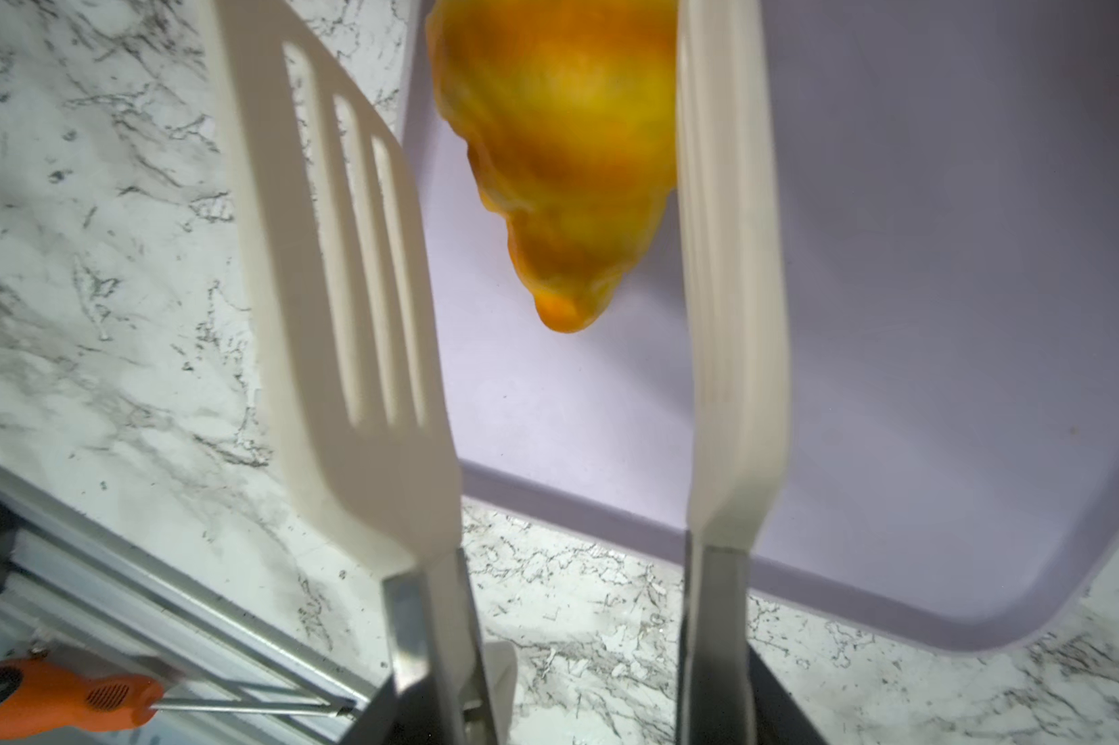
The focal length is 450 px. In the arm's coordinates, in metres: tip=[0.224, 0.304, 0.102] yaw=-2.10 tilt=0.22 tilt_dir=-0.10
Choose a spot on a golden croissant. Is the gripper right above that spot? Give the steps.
Golden croissant: at (553, 65)
Where the gripper would land: (601, 457)
Offset right in the picture: about -0.009 m
Offset up in the picture: about 0.110 m
Picture right, in the arm's axes = (cos(yaw), sin(yaw)) = (cos(-2.10), sin(-2.10)) = (-0.505, -0.863)
Picture up, in the arm's axes = (-sin(yaw), cos(yaw)) = (0.863, -0.505)
Move = offset right * picture right + offset up * picture up = -0.009 * (-0.505, -0.863) + 0.110 * (0.863, -0.505) = (0.099, -0.048) m
Goal = tip + move = (0.224, 0.304) + (0.099, -0.048) = (0.323, 0.256) m
Length of the move = sqrt(0.099^2 + (-0.048)^2) = 0.110 m
Lined up (within 0.02 m)? 0.110 >= 0.02, so no
